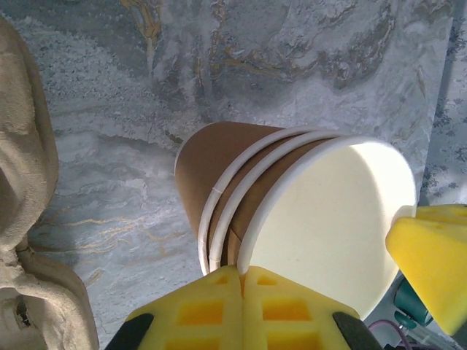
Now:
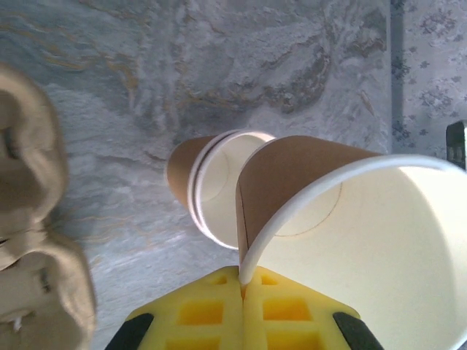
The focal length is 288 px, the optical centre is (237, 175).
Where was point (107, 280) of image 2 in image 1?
[109, 298]
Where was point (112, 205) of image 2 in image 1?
[118, 204]
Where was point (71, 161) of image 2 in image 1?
[60, 142]
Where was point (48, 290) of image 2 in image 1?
[28, 325]
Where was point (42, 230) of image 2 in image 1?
[15, 262]
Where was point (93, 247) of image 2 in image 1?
[91, 259]
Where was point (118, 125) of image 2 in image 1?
[130, 91]
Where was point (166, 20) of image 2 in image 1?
out of view
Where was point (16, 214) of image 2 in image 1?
out of view
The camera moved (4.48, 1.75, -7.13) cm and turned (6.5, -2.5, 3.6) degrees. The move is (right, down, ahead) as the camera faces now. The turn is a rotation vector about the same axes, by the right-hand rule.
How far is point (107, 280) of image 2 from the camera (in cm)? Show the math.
In image 1: (109, 298)
Lens distortion: small
Without the rotation = (109, 298) rotated by (-6.5, 2.5, -3.6) degrees = (126, 344)
Disparity in y = 344 − 280 = 64 px
Pixels from centre = 344 − 175 = 169 px
Depth = (focal length × move down − pixels from centre × move ahead) / disparity = (288 × 1.75 − 169 × (-7.13)) / 64 = (504 − (-1204.97)) / 64 = 1708.97 / 64 = 26.7 cm
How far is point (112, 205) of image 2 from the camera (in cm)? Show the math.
In image 1: (118, 204)
Lens distortion: small
Without the rotation = (118, 204) rotated by (-6.5, 2.5, -3.6) degrees = (133, 244)
Disparity in y = 244 − 205 = 39 px
Pixels from centre = 244 − 175 = 69 px
Depth = (focal length × move down − pixels from centre × move ahead) / disparity = (288 × 1.75 − 69 × (-7.13)) / 39 = (504 − (-491.97)) / 39 = 995.97 / 39 = 25.5 cm
